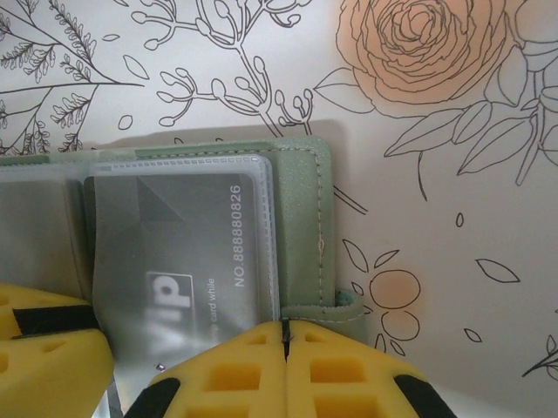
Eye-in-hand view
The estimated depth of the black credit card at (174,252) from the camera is 10 cm.
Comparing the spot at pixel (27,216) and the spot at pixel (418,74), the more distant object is the spot at pixel (27,216).
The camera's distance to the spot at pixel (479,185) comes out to 8 cm.
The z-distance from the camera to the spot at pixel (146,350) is 10 cm.
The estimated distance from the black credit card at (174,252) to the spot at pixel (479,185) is 8 cm.
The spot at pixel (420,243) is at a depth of 9 cm.
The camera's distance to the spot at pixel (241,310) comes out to 9 cm.
